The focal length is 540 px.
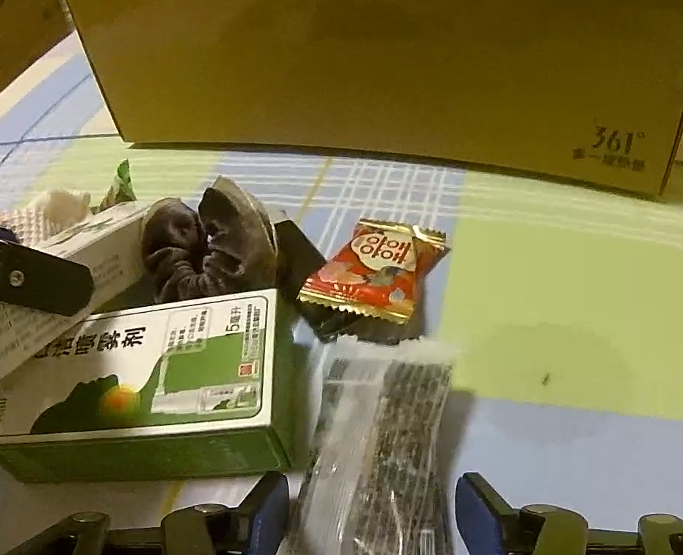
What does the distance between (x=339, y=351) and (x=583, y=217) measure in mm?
146

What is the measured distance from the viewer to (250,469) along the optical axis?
17.4 cm

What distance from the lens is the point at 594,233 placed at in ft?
0.787

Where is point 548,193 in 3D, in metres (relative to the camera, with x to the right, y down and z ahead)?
(0.103, -0.045, 0.262)

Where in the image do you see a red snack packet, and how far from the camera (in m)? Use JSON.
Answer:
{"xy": [373, 271], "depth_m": 0.208}

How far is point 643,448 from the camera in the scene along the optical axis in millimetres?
163

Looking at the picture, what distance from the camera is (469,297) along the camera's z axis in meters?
0.222

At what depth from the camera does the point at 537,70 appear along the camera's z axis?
0.228 metres

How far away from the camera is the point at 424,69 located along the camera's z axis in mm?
248

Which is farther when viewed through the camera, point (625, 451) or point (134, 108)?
point (134, 108)

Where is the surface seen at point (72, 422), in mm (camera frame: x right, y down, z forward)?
(-91, 46, 164)

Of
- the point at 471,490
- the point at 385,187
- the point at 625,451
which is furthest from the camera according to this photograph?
the point at 385,187

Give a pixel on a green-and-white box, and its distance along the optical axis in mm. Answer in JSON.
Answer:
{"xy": [138, 396], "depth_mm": 168}

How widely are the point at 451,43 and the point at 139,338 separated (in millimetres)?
182

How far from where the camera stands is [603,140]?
0.790 ft

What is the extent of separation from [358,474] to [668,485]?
10.6 cm

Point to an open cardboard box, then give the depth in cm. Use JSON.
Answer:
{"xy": [395, 37], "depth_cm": 24.1}

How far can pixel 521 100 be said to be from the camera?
0.243m

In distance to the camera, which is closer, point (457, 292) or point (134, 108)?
point (457, 292)

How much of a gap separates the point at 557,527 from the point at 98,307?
0.186m
